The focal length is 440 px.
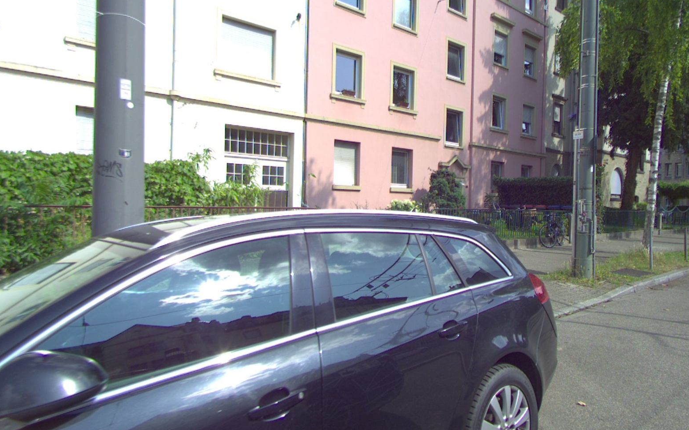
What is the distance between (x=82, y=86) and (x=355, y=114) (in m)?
8.72

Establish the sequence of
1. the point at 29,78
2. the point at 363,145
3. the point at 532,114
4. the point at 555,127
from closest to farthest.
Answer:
the point at 29,78
the point at 363,145
the point at 532,114
the point at 555,127

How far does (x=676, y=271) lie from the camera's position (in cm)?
959

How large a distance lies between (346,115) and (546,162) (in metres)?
14.6

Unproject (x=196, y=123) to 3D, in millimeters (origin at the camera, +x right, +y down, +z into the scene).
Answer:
(-4288, -2561, 12935)

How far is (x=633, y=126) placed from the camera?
20.6 metres

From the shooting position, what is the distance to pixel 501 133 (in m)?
22.1

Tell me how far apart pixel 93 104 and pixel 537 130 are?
21.6 metres

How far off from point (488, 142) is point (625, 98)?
6.77m

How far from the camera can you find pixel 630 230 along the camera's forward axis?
58.4 feet

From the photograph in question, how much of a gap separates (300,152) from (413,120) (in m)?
5.73

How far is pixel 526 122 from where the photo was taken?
25.7 metres

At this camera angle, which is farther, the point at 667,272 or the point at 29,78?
the point at 29,78

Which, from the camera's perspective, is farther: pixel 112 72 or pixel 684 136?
pixel 684 136

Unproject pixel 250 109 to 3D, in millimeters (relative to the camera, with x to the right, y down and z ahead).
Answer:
(-2942, -3192, 13898)

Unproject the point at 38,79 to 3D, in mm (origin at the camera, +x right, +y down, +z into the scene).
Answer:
(-7241, -3097, 10756)

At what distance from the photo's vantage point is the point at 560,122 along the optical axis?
1038 inches

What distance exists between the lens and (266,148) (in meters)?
16.7

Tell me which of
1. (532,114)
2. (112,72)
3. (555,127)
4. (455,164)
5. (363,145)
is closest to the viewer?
(112,72)

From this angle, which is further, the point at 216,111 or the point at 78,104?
the point at 216,111

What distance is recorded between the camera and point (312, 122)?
1532 cm

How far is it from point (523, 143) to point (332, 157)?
504 inches

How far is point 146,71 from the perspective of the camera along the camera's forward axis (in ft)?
11.2
